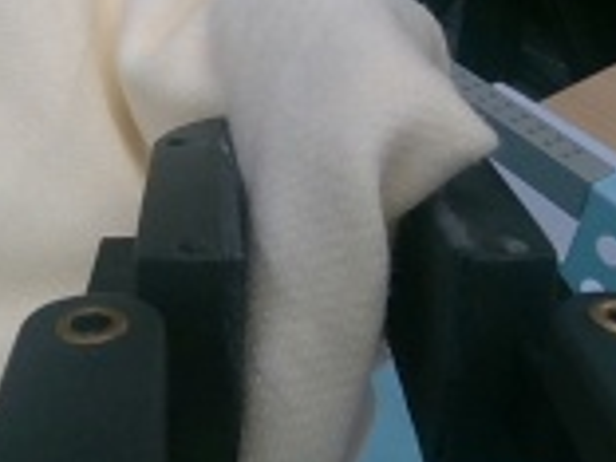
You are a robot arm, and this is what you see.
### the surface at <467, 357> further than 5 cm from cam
yes

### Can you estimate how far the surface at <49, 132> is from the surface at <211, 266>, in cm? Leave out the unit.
7.8

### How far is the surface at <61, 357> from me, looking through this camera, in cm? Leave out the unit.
6.8

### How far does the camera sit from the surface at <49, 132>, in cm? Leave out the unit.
14.4

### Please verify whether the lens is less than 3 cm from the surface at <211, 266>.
no

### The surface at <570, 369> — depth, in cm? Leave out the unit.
7.3

